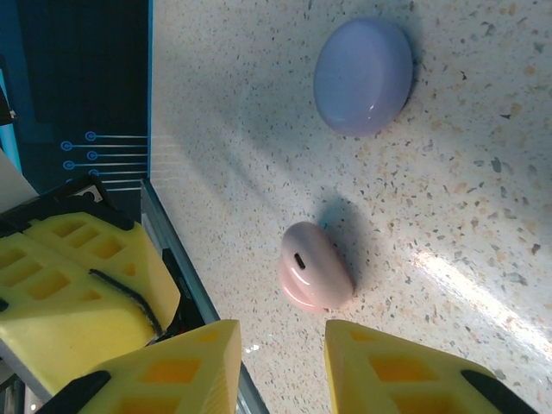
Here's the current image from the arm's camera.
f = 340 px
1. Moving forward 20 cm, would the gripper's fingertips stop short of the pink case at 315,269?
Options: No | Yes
No
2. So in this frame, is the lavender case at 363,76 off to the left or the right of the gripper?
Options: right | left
right
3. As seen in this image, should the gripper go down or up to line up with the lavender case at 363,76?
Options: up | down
up
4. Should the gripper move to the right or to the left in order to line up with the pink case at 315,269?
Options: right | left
right
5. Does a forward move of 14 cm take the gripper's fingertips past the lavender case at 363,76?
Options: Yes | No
Yes
